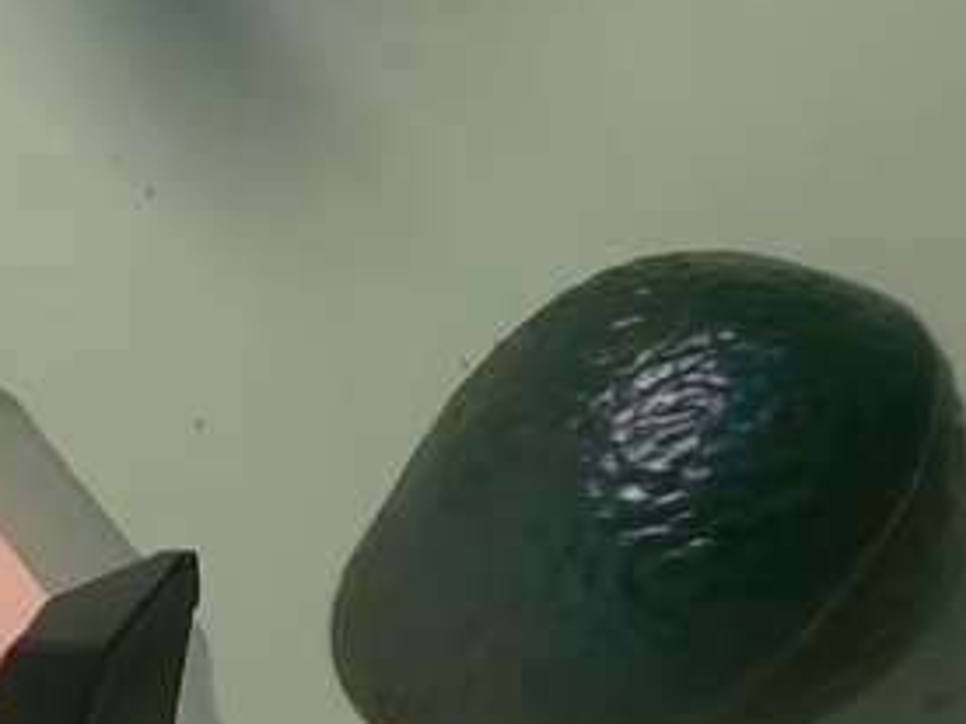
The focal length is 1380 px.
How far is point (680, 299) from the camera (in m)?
0.137
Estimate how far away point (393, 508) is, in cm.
17.1
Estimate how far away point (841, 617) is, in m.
0.137
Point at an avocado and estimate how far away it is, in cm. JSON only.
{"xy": [659, 501], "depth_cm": 13.6}
